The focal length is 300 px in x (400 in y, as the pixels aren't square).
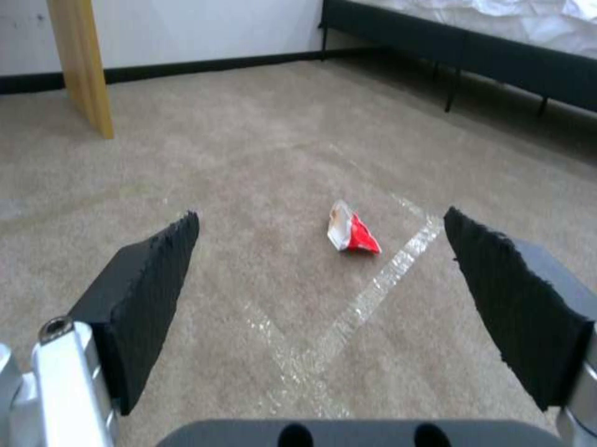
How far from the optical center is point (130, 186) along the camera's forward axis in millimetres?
820

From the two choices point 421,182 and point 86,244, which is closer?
point 86,244

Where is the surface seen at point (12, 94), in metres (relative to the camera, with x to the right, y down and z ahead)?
(-1.094, -0.377, 1.145)

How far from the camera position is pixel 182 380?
47.2cm

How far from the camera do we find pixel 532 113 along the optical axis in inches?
78.45

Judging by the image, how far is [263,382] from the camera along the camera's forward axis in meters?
0.488

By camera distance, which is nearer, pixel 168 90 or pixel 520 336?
pixel 520 336

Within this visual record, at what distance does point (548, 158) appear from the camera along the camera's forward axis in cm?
142.1

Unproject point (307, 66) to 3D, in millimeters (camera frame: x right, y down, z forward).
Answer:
(56, -841, 2120)

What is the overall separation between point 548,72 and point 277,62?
148.8 centimetres

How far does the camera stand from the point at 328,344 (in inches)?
21.80

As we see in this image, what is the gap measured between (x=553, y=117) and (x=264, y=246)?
226.1 centimetres

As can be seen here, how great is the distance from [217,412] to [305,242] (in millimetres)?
379

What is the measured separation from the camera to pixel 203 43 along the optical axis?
1.624 metres

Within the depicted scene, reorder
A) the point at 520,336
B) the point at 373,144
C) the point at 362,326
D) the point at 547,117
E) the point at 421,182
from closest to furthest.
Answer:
the point at 520,336
the point at 362,326
the point at 421,182
the point at 373,144
the point at 547,117

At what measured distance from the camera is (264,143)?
1.124 meters

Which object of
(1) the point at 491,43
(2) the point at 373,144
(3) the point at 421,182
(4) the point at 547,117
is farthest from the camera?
(4) the point at 547,117

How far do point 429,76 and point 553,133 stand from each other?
946 mm

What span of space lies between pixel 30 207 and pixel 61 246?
0.168 metres

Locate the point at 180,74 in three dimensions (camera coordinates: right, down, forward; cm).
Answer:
(-63.1, -60.4, 159.8)

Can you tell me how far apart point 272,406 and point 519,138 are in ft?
5.744

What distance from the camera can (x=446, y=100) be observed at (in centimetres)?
194.0

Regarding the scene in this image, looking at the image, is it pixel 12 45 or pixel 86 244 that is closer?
pixel 86 244
